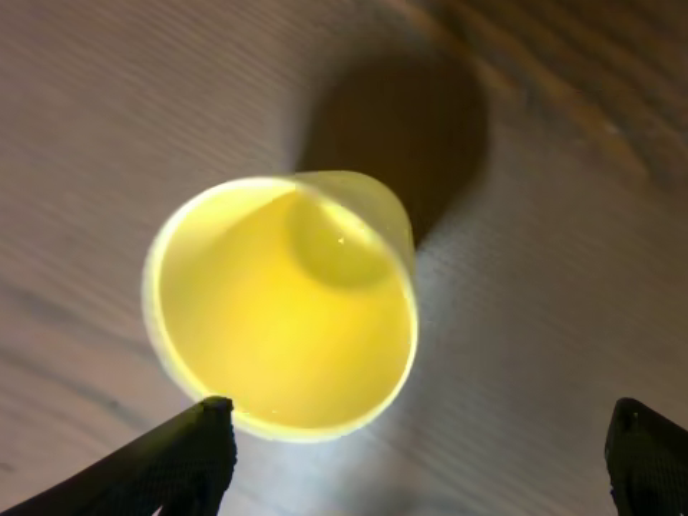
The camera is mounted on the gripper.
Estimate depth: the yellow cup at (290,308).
184 millimetres

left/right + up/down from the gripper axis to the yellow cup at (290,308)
48 millimetres left / 27 millimetres down

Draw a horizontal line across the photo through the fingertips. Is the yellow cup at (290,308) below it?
no

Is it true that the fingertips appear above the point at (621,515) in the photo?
yes

